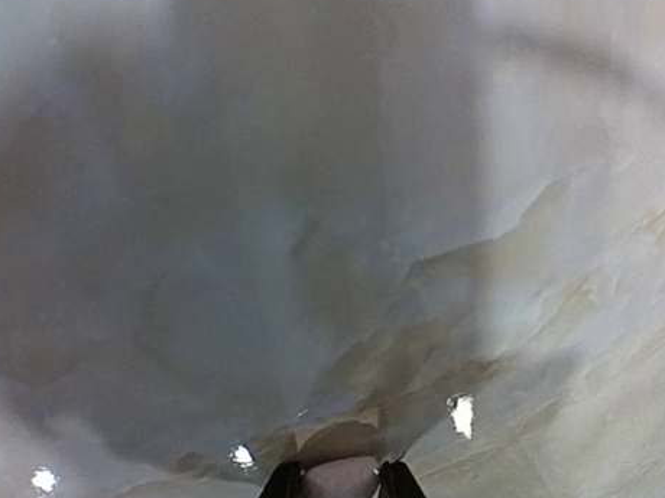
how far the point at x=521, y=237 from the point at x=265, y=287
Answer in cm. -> ~4.2 cm.
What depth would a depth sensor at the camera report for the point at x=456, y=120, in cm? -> ~6.4 cm.
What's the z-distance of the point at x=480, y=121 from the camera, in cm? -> ~6.5 cm.
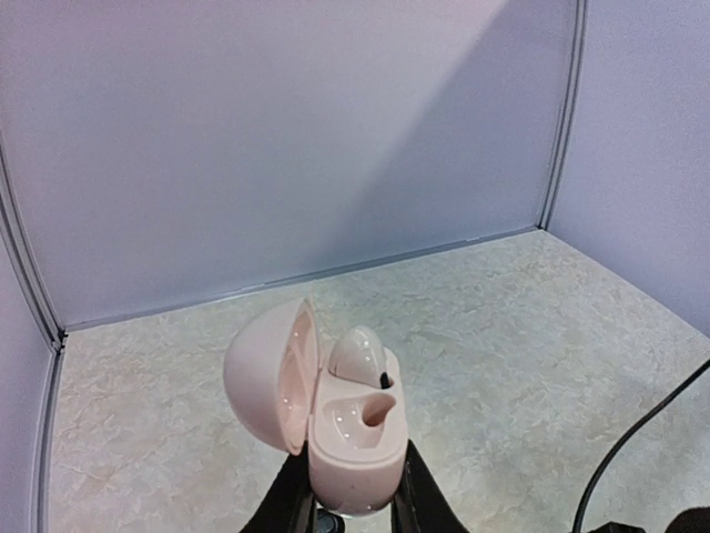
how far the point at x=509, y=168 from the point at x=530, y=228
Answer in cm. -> ~22.0 cm.
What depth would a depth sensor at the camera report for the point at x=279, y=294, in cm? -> ~64.0 cm.
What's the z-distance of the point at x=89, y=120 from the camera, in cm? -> ~41.9 cm.
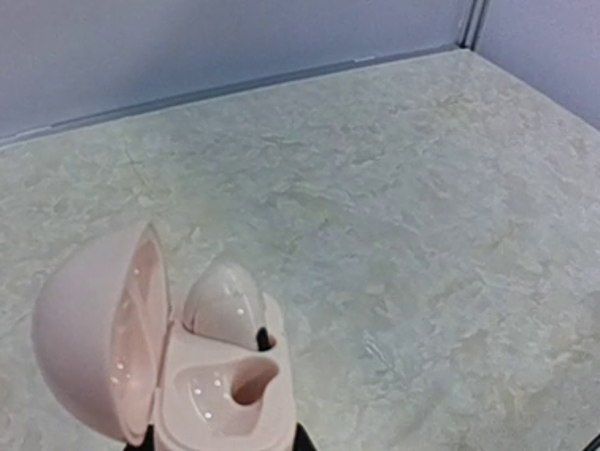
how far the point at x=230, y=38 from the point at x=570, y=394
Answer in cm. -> ~56.3 cm.
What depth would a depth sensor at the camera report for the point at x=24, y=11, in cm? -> ~47.8 cm.
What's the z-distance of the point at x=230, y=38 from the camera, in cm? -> ~66.8 cm.
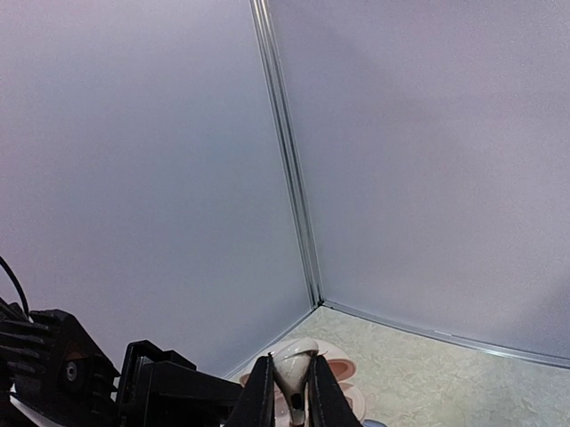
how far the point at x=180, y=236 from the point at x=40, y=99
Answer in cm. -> ~37.8 cm.
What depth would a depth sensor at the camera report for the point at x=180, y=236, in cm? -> ~58.5 cm.
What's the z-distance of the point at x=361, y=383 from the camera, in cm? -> ~53.7 cm.
